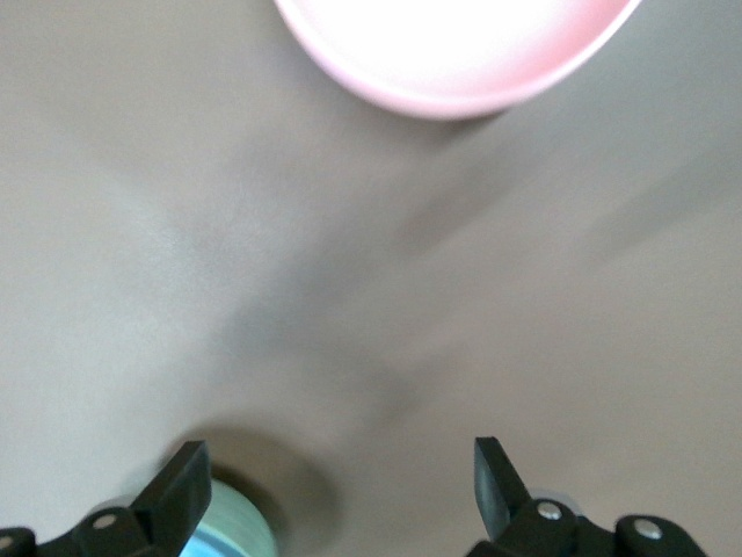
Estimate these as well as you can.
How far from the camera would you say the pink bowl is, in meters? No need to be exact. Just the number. 0.20
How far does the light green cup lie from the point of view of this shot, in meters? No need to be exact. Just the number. 0.28
